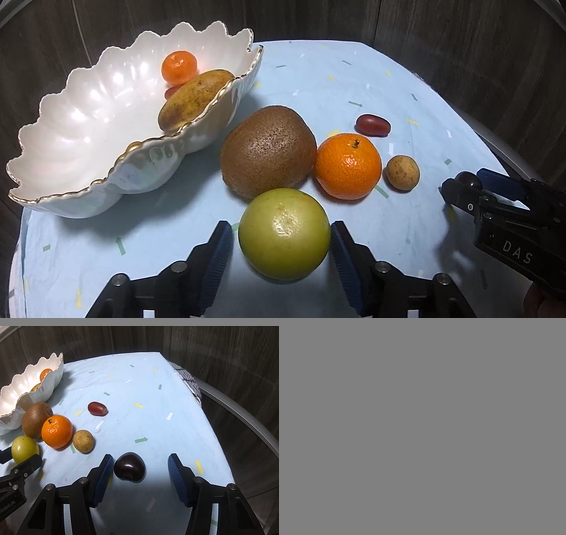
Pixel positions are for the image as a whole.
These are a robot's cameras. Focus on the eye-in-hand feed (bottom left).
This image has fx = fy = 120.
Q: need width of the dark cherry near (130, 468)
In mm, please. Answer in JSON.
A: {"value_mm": 29}
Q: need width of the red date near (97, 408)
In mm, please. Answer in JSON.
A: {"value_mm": 20}
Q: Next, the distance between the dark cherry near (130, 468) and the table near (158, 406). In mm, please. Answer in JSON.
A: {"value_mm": 105}
